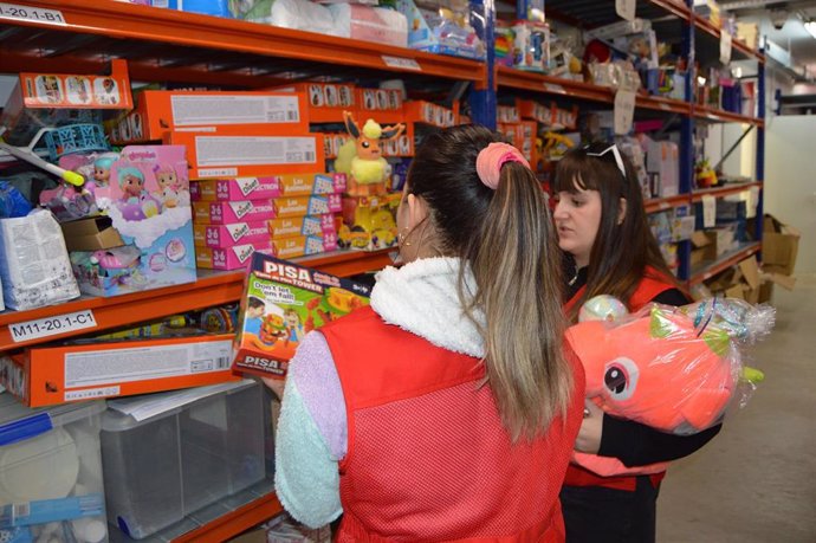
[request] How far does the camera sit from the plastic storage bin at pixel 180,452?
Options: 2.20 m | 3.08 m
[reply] 2.20 m
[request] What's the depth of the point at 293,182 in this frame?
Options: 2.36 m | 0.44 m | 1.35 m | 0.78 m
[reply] 2.36 m
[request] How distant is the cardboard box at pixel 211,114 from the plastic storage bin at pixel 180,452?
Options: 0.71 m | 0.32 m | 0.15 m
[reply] 0.71 m
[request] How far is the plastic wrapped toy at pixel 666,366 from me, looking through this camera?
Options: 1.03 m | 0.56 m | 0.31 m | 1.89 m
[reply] 1.89 m
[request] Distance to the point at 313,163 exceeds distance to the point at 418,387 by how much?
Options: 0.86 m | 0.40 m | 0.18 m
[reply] 0.86 m
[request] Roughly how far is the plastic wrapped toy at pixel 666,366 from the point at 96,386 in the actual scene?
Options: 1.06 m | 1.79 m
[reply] 1.06 m
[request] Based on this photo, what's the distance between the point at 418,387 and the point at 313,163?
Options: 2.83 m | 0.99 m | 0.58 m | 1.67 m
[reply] 0.99 m
